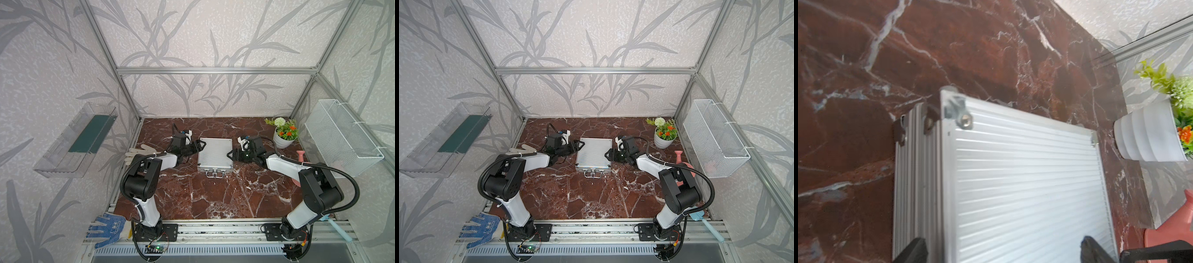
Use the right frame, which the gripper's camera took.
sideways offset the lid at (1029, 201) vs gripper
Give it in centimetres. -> 1.8 to the right
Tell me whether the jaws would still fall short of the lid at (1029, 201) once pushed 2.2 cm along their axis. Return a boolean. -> true
